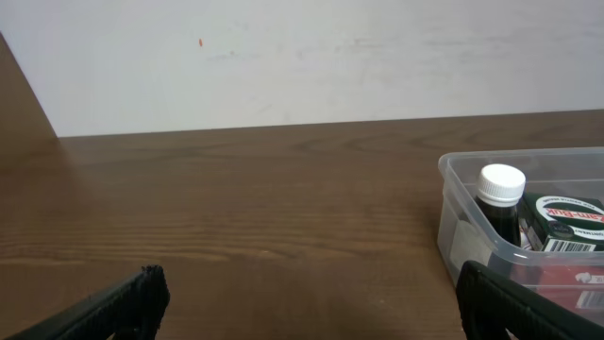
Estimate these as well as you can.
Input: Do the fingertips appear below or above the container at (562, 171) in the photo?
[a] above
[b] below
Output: [b] below
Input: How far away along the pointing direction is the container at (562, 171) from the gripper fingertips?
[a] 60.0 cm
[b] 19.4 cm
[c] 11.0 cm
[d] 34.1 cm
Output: [b] 19.4 cm
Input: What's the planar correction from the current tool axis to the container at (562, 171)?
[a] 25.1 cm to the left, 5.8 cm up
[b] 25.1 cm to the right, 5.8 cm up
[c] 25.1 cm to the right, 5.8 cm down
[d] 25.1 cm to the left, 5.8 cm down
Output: [c] 25.1 cm to the right, 5.8 cm down
